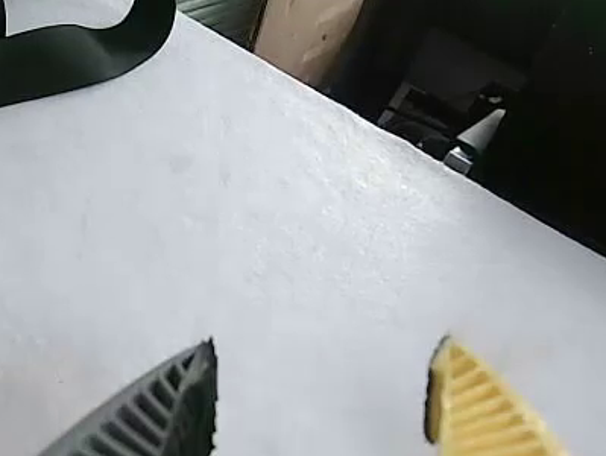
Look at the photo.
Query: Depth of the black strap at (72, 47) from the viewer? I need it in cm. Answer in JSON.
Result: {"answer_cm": 32.3}
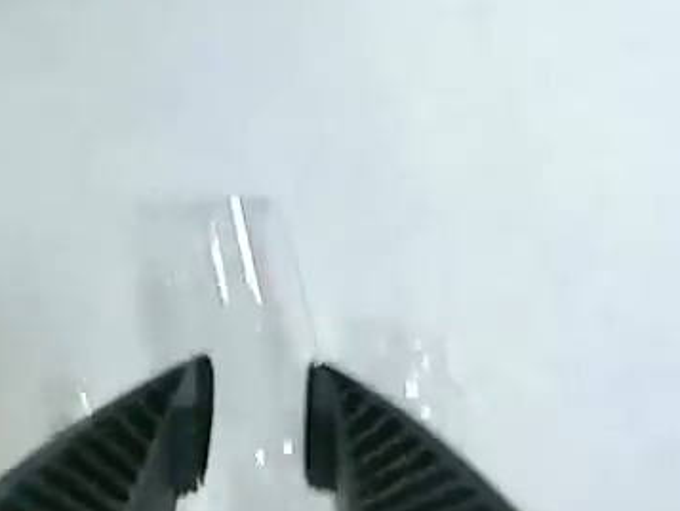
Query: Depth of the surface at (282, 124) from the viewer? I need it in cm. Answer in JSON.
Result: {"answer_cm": 31.0}
